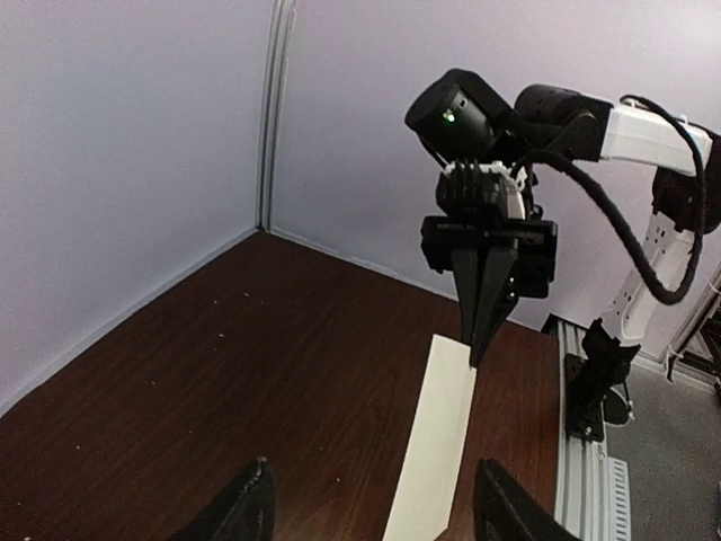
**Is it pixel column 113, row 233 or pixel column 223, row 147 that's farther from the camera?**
Pixel column 223, row 147.

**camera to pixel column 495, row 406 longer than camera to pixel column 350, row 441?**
Yes.

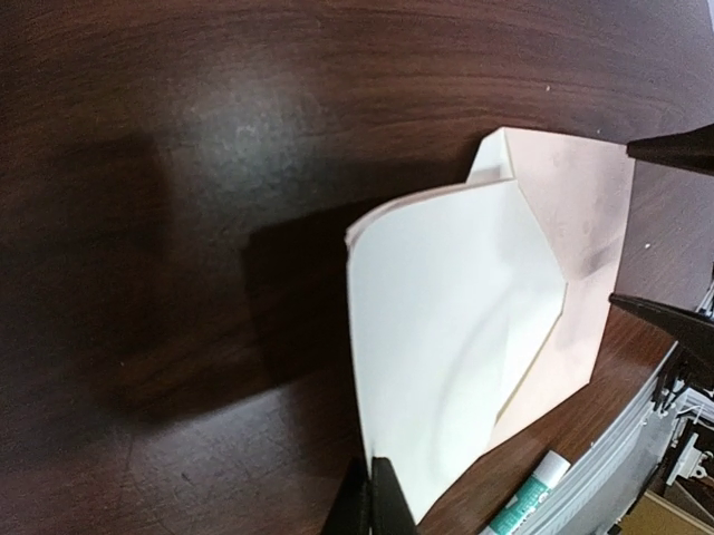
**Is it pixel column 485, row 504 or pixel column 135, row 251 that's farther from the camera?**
Pixel column 485, row 504.

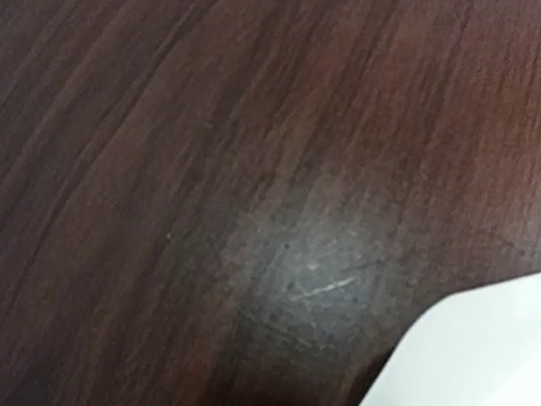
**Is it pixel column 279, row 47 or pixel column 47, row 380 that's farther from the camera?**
Pixel column 279, row 47.

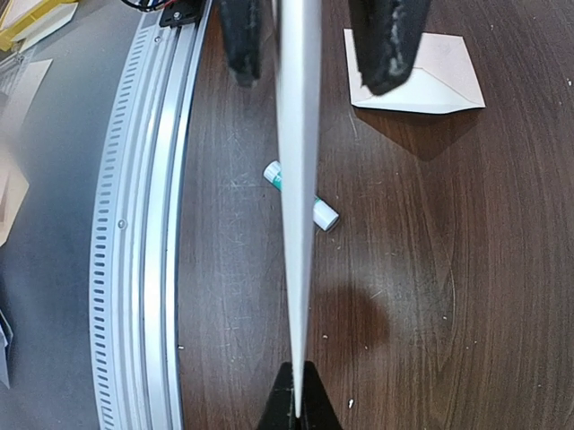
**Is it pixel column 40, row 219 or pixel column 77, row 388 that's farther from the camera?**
Pixel column 40, row 219.

